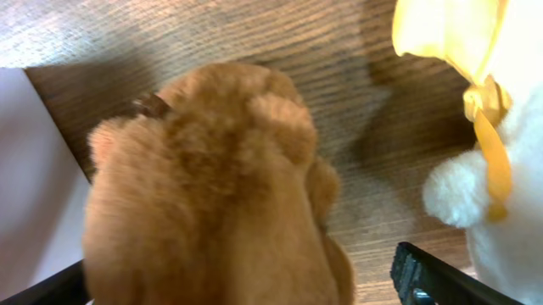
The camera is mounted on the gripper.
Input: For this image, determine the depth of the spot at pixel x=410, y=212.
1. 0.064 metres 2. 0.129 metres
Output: 2. 0.129 metres
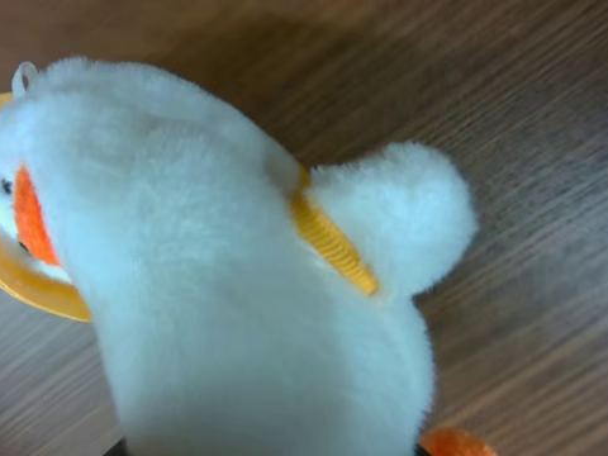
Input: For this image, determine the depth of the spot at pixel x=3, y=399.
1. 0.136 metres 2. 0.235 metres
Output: 1. 0.136 metres
